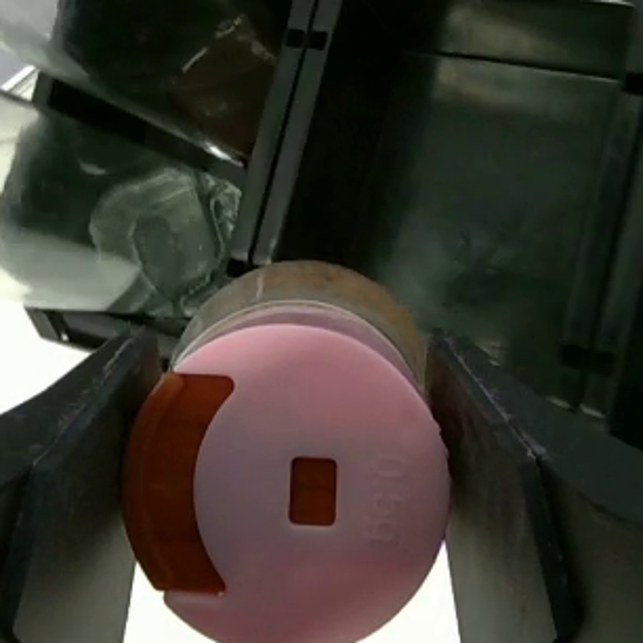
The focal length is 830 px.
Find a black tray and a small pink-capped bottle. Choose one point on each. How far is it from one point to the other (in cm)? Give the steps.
Black tray: pixel (463, 129), depth ≈ 36.0 cm
Small pink-capped bottle: pixel (286, 486), depth ≈ 11.1 cm
Gap in the image plane ≈ 10.9 cm
Depth gap = 36.0 − 11.1 = 24.9 cm
Straight-line distance = √(gap in the image plane² + depth gap²) = √(10.9² + 24.9²) = 27.2 cm
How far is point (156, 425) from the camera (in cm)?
11.2
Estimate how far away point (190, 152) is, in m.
0.352
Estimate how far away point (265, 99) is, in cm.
33.6
